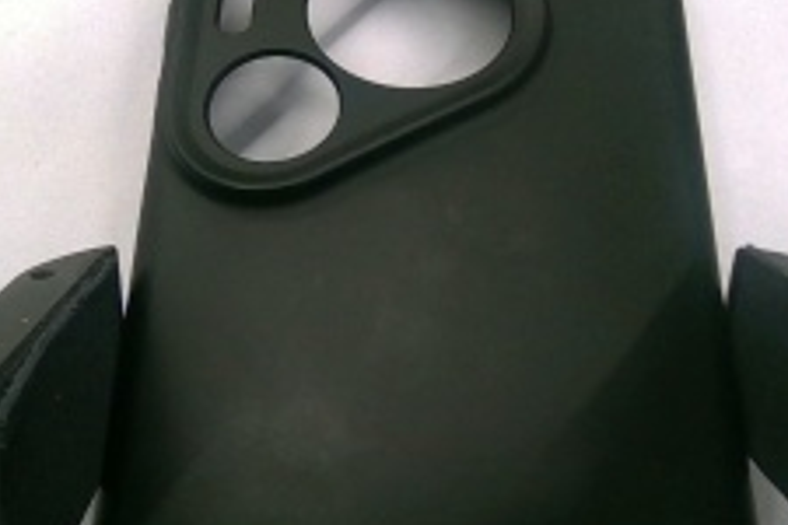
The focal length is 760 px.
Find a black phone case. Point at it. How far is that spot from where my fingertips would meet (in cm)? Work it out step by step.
Where the fingertips would meet: at (408, 334), depth ≈ 11.4 cm
Black phone case: at (429, 498), depth ≈ 7.9 cm
Forward = object depth - fingertip depth = 7.9 - 11.4 = -3.5 cm
Right of the fingertips ≈ -0.1 cm
Down from the fingertips ≈ 1.5 cm
Total distance = √(forward² + right² + down²) = √((-3.5)² + (-0.1)² + 1.5²) = 3.8 cm
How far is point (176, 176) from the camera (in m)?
0.093
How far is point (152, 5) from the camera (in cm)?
12.7
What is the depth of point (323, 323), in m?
0.085
